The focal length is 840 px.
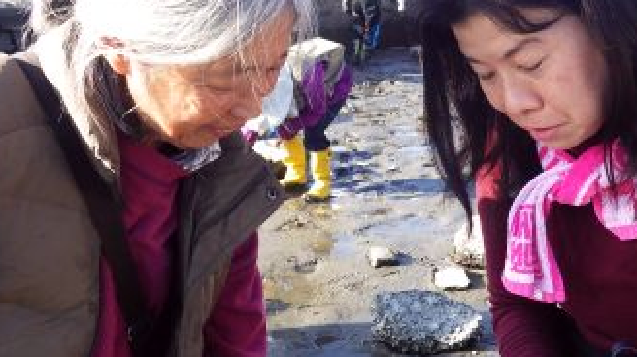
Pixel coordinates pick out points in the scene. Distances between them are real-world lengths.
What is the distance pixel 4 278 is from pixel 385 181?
16.5ft

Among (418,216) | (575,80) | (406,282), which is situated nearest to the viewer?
(575,80)

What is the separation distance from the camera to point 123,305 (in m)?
1.38

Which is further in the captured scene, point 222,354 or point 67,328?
point 222,354

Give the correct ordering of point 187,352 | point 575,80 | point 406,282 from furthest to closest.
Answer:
point 406,282 → point 187,352 → point 575,80

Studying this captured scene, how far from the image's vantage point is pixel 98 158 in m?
1.27

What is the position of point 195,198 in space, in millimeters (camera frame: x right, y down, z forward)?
(-201, 35, 1427)

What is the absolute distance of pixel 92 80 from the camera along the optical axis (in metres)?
1.29

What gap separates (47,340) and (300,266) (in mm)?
3301

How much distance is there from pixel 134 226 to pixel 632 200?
0.78 metres

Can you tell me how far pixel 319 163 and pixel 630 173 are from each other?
4.56 meters

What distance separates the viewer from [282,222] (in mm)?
5337

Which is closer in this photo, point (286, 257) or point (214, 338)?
point (214, 338)

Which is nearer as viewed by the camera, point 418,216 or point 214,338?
point 214,338

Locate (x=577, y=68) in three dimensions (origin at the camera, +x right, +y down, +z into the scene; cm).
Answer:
(38, -16, 122)

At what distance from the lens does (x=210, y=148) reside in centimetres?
142

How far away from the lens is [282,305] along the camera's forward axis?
400cm

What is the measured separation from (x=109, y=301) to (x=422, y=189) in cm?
463

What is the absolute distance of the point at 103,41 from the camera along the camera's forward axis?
1290mm

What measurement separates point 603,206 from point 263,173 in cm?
59

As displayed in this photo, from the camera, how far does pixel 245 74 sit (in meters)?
1.31

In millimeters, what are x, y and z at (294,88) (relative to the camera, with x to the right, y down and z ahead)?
(-145, -563, 5363)

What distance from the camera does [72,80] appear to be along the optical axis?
1279 mm
